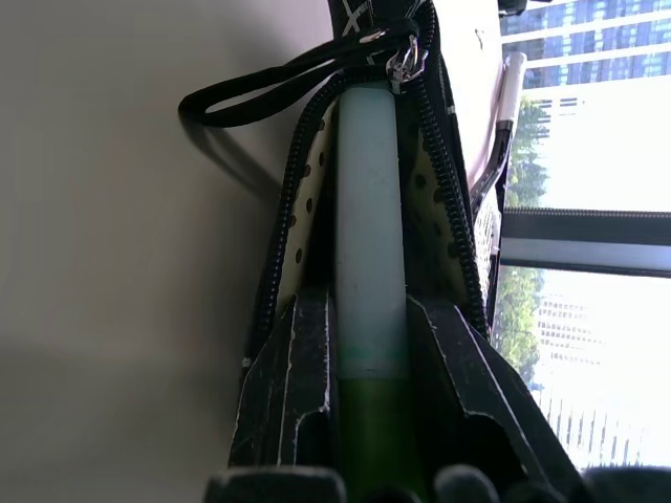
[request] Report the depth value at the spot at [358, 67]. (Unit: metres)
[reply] 0.105 metres
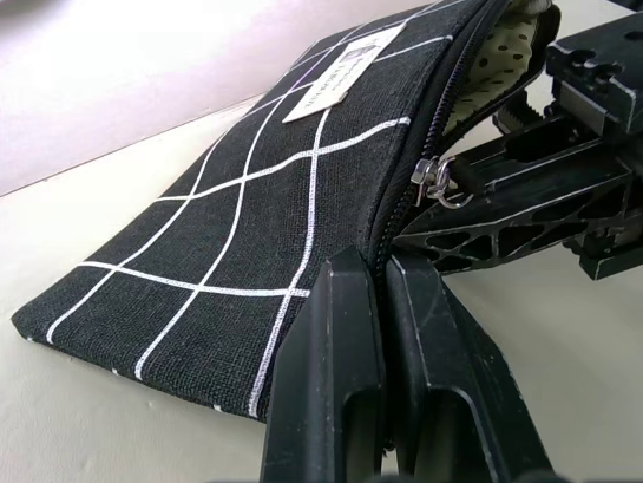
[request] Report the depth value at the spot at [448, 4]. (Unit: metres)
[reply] 0.159 metres
